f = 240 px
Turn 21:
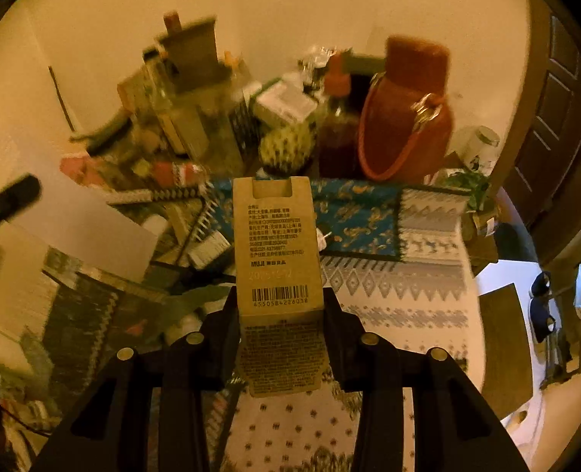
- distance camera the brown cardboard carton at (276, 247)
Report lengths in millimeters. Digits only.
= 106
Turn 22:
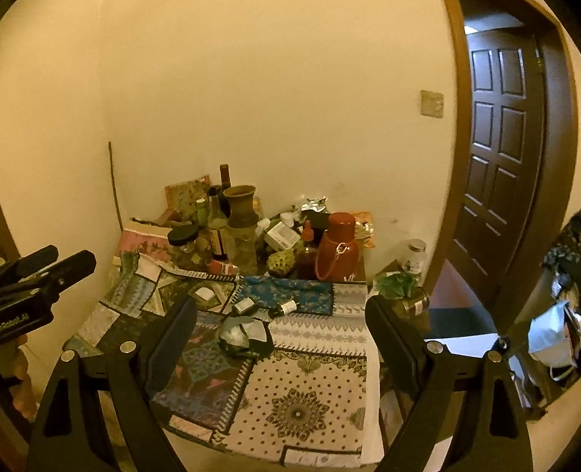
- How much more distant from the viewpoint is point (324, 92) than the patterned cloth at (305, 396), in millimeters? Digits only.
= 303
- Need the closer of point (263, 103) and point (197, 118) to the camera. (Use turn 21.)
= point (197, 118)
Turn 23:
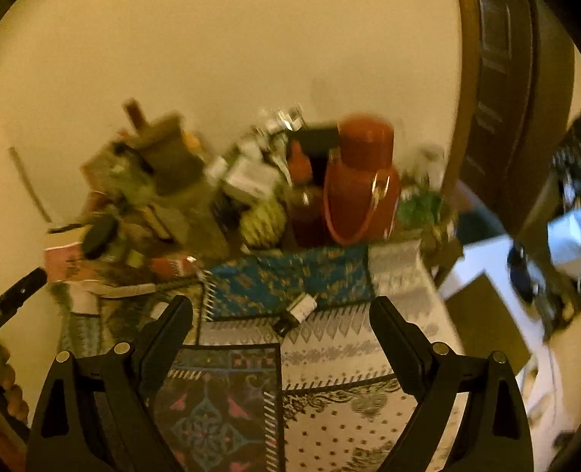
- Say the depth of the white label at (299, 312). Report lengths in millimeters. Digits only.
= 313
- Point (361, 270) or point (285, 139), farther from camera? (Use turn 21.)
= point (285, 139)
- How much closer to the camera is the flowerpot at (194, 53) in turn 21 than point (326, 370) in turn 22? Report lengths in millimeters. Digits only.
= 188
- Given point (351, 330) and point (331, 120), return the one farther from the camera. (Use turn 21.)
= point (331, 120)
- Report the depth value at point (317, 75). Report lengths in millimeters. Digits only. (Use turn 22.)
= 629
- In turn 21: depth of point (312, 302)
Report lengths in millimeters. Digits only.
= 101
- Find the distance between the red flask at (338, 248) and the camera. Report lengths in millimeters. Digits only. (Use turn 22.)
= 523
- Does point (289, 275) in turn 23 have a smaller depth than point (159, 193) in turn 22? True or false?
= true
